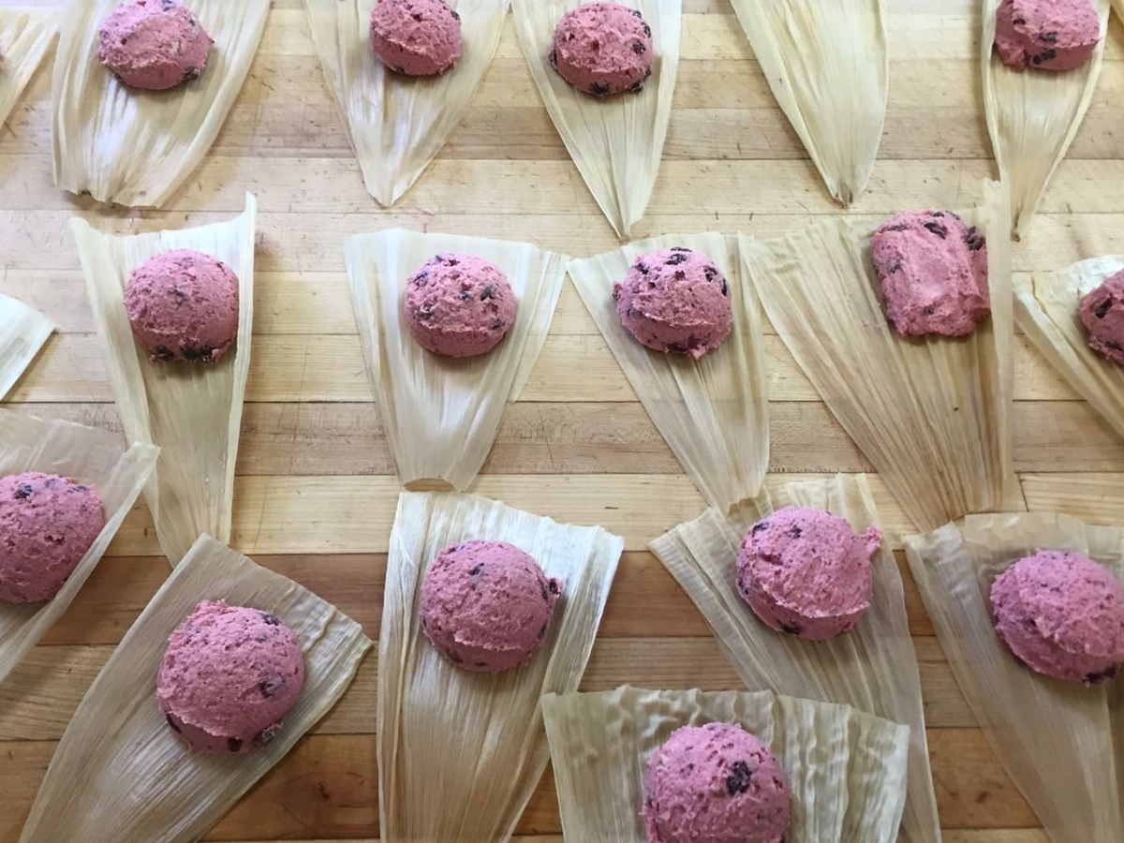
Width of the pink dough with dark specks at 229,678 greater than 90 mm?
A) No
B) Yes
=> A
